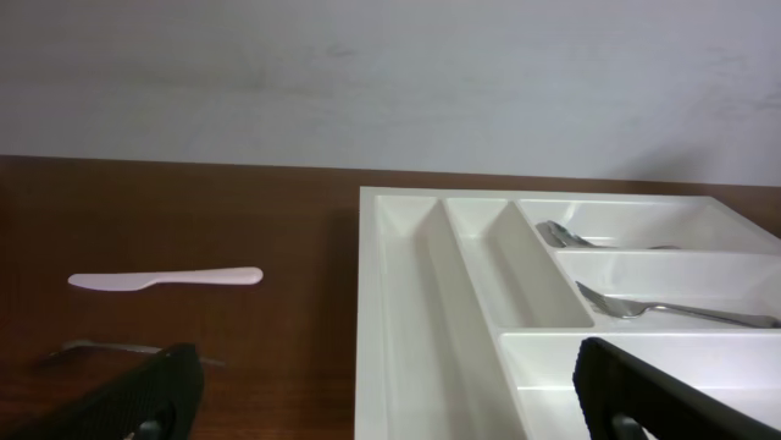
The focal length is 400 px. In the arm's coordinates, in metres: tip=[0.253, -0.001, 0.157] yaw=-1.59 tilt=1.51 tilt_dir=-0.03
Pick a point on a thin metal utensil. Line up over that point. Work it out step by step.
Thin metal utensil: at (79, 342)
Where the gripper would land: below the image
Offset right in the image ≈ -0.227 m
Offset up in the image ≈ 0.149 m
Image right, in the arm's axes = (cos(yaw), sin(yaw)) = (cos(-1.59), sin(-1.59)) = (-0.019, -1.000)
Image up, in the arm's axes = (-sin(yaw), cos(yaw)) = (1.000, -0.019)
Move = offset right * image right + offset up * image up = -0.227 * (-0.019, -1.000) + 0.149 * (1.000, -0.019) = (0.153, 0.224) m
Target = tip + move = (0.253, -0.001) + (0.153, 0.224) = (0.406, 0.223) m
Distance to move = sqrt(0.153^2 + 0.224^2) = 0.271 m
Lined up before moving (within 0.02 m)? 0.271 >= 0.02, so no
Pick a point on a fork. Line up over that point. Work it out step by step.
Fork: at (619, 307)
Where the gripper would land: below the image
Offset right in the image ≈ 0.226 m
Offset up in the image ≈ 0.214 m
Image right, in the arm's axes = (cos(yaw), sin(yaw)) = (cos(-1.59), sin(-1.59)) = (-0.019, -1.000)
Image up, in the arm's axes = (-sin(yaw), cos(yaw)) = (1.000, -0.019)
Move = offset right * image right + offset up * image up = 0.226 * (-0.019, -1.000) + 0.214 * (1.000, -0.019) = (0.210, -0.230) m
Target = tip + move = (0.253, -0.001) + (0.210, -0.230) = (0.463, -0.231) m
Distance to move = sqrt(0.210^2 + (-0.230)^2) = 0.311 m
Lined up before moving (within 0.02 m)? 0.311 >= 0.02, so no
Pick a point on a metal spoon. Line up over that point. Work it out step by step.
Metal spoon: at (559, 234)
Where the gripper would land: below the image
Offset right in the image ≈ 0.202 m
Offset up in the image ≈ 0.316 m
Image right, in the arm's axes = (cos(yaw), sin(yaw)) = (cos(-1.59), sin(-1.59)) = (-0.019, -1.000)
Image up, in the arm's axes = (-sin(yaw), cos(yaw)) = (1.000, -0.019)
Move = offset right * image right + offset up * image up = 0.202 * (-0.019, -1.000) + 0.316 * (1.000, -0.019) = (0.312, -0.208) m
Target = tip + move = (0.253, -0.001) + (0.312, -0.208) = (0.565, -0.209) m
Distance to move = sqrt(0.312^2 + (-0.208)^2) = 0.375 m
Lined up before moving (within 0.02 m)? 0.375 >= 0.02, so no
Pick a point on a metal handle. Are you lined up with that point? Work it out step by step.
Metal handle: at (749, 319)
Where the gripper would land: below the image
Offset right in the image ≈ 0.349 m
Offset up in the image ≈ 0.208 m
Image right, in the arm's axes = (cos(yaw), sin(yaw)) = (cos(-1.59), sin(-1.59)) = (-0.019, -1.000)
Image up, in the arm's axes = (-sin(yaw), cos(yaw)) = (1.000, -0.019)
Move = offset right * image right + offset up * image up = 0.349 * (-0.019, -1.000) + 0.208 * (1.000, -0.019) = (0.201, -0.353) m
Target = tip + move = (0.253, -0.001) + (0.201, -0.353) = (0.454, -0.354) m
Distance to move = sqrt(0.201^2 + (-0.353)^2) = 0.406 m
Lined up (within 0.02 m)? 0.406 >= 0.02, so no
